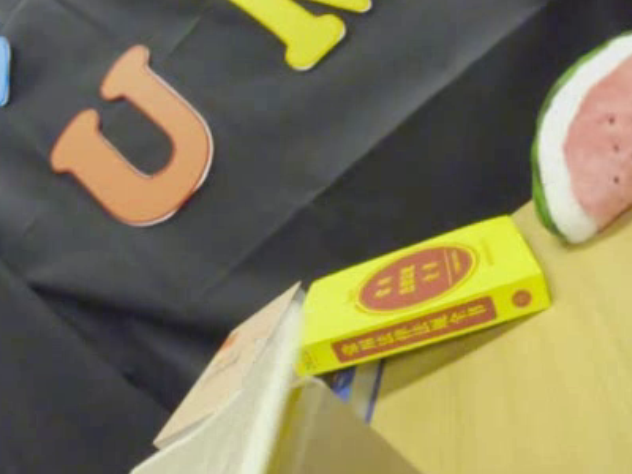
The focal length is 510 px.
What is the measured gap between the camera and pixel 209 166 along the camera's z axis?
878mm

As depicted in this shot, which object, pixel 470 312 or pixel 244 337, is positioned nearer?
pixel 470 312

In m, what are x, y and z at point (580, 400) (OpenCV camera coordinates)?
(0.193, 0.120, 0.306)

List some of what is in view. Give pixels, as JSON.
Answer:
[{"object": "box lid", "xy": [226, 451]}]

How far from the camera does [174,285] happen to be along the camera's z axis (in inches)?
38.53

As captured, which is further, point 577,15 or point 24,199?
point 24,199

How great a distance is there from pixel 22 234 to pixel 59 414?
0.48 m

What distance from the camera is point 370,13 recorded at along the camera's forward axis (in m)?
0.72

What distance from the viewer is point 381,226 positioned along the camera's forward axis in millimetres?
836

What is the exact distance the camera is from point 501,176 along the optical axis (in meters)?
0.76

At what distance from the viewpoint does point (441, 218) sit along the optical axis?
2.650 ft

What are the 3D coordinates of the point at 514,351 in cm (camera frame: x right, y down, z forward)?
(18.1, 10.9, 42.1)

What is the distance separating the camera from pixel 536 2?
0.65 metres

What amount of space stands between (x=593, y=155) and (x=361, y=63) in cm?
42.9

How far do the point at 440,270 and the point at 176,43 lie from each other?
629 millimetres

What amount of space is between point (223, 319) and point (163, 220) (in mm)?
251

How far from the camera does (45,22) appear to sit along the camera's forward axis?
0.84 meters

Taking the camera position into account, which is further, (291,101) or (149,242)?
(149,242)
